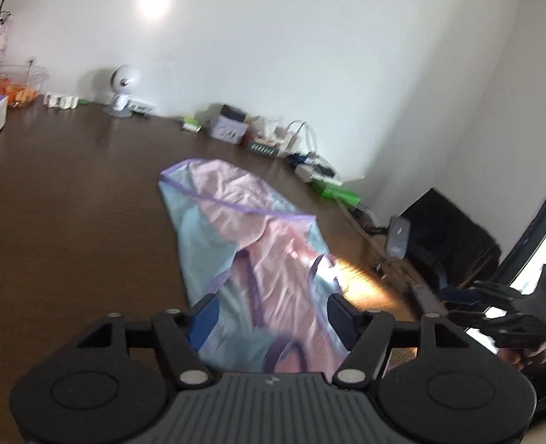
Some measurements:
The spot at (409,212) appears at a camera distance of 1008 millimeters.
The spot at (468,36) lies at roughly 779 millimeters from the camera.
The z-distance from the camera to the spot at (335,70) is 787 millimeters.
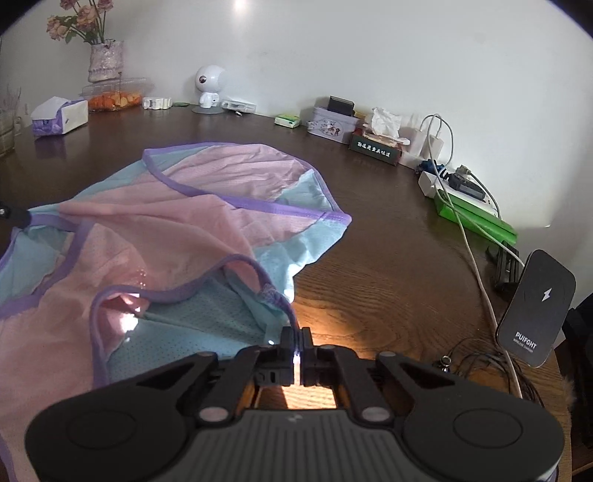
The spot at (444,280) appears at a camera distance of 260 millimeters.
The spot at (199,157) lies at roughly 345 millimeters from the camera.
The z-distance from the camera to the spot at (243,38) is 535 millimeters.
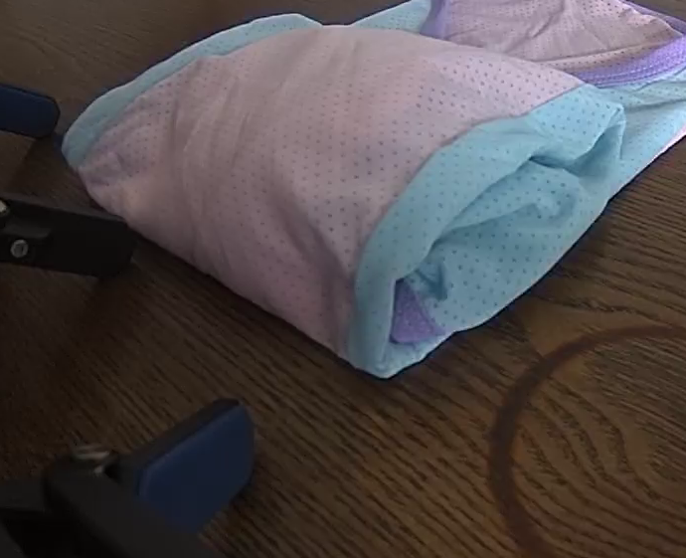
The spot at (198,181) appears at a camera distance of 184 millimeters.
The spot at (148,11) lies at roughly 390 millimeters from the camera.
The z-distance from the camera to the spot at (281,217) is 163 millimeters.
